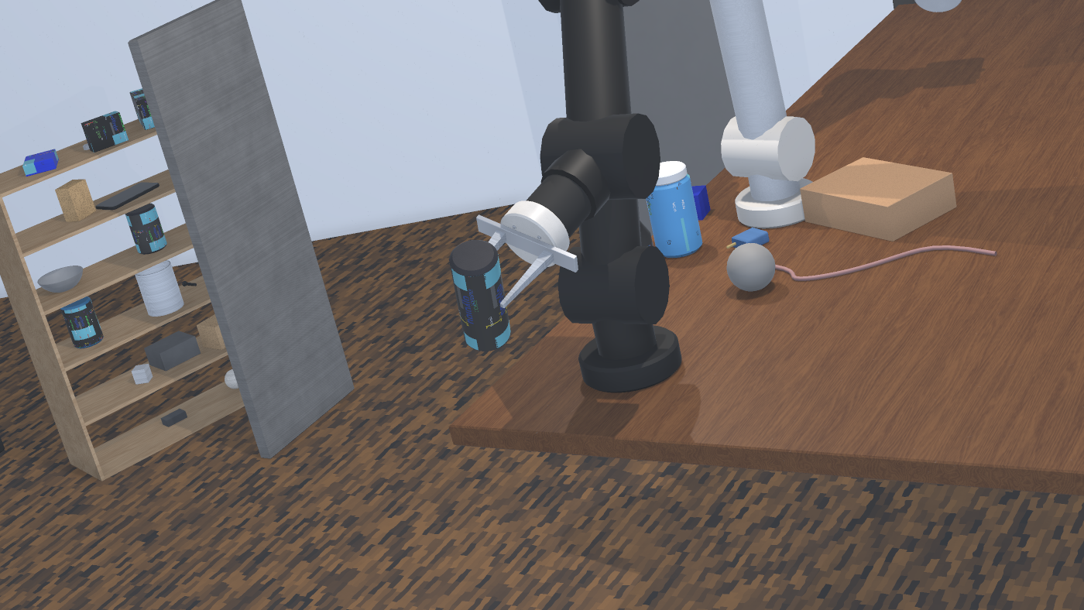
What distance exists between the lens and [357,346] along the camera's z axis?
4460 millimetres

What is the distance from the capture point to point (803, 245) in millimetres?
2414

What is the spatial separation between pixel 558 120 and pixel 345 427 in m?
2.166

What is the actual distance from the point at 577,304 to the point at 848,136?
2.957 feet

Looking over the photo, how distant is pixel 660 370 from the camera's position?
2096 mm

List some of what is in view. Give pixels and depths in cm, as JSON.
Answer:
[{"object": "box", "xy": [879, 198], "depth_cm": 236.7}]

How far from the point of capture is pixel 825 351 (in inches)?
82.12

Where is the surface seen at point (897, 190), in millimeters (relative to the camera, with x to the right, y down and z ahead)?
(510, -165, 2381)

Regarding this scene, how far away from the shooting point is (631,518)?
10.943 feet

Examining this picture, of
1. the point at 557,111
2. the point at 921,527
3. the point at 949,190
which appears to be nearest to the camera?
the point at 949,190

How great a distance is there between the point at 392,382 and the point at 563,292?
2.150 m

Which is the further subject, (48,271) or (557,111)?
(48,271)

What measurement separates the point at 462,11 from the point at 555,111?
1.372 ft

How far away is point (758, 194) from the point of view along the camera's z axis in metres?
2.513

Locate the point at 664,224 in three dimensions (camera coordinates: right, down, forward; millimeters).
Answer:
(181, -118, 2450)

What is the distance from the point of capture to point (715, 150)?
13.647ft

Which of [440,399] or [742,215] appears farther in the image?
[440,399]

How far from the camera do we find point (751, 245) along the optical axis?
2.281m
